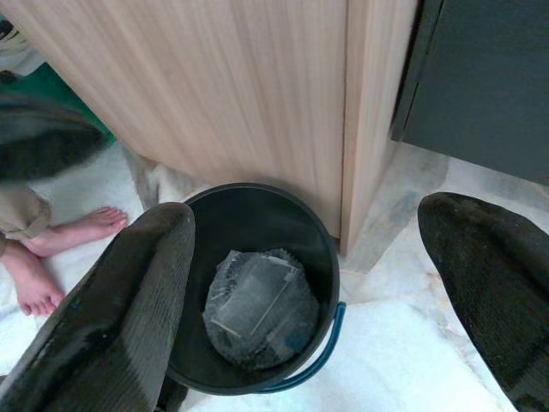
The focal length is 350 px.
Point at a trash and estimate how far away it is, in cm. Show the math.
Position in the image: (253, 305)
Edges: (206, 328), (308, 285)
Apparent span = sqrt((308 - 206)**2 + (328 - 285)**2) = 111 px
True span ~ 19.0 cm
Depth = focal length * true span / apparent span = 350 * 19.0 / 111 = 59.9 cm
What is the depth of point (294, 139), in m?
0.447
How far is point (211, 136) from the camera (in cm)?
56.7
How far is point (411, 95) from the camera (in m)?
0.502
